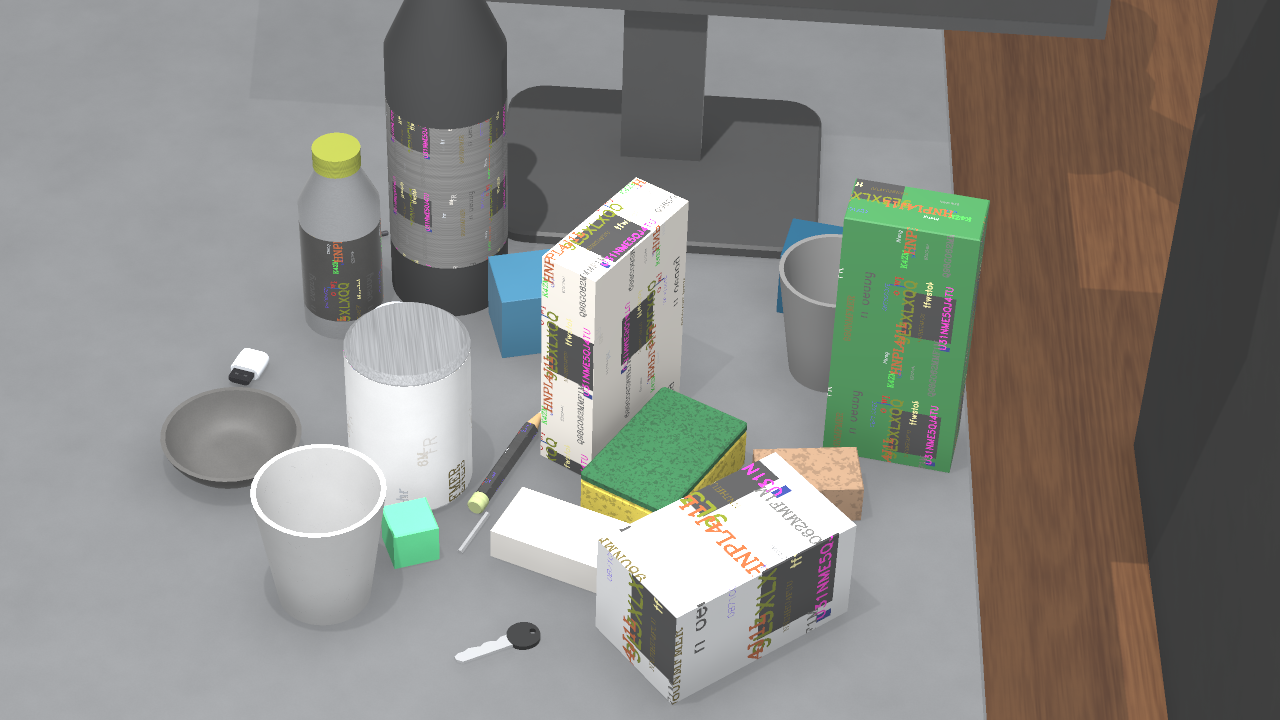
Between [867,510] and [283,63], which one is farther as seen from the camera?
[283,63]

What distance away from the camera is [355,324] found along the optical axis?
5.557 feet

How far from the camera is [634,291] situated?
1702 millimetres

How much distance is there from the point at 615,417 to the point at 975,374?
1.24 metres

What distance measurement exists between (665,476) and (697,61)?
0.35 meters

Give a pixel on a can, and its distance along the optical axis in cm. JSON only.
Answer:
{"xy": [411, 400], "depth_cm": 166.8}

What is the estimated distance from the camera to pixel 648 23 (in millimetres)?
1916

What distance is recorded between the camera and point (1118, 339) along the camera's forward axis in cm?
299.0

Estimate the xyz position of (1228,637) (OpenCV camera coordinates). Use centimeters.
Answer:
(47.4, 22.3, 233.2)

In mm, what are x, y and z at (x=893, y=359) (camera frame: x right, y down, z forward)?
(151, 0, 1724)

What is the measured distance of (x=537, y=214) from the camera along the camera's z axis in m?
1.94

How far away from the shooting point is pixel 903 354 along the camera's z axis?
5.642 feet

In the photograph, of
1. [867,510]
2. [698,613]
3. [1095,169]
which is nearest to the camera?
[698,613]

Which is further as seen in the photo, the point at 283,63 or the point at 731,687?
the point at 283,63

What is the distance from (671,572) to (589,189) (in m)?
0.43

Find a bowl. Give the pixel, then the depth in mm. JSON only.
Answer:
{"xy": [228, 435], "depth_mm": 1775}

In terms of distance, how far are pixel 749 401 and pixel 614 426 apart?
0.11 metres

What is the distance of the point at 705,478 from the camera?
172.4 cm

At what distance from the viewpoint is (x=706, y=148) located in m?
2.00
